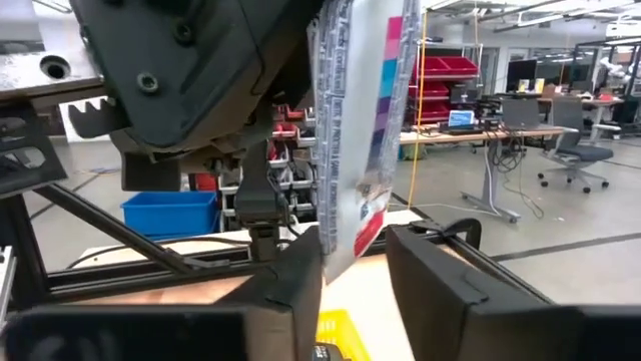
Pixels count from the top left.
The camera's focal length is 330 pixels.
Operator: Looking at the wrist camera feed, what's the up/down separation between the packet at (364, 33) and the gripper's pointing line (cm)? Digits only. Count down as positive.
Robot: -6.1
Operator: Give the distance from the end effector fingertips to the yellow bin at (337, 332). I need it in cm. Digits only.
Robot: 32.5
Operator: From the camera, how far is the packet at (364, 33) (cm)? Digits only.
Robot: 6.9
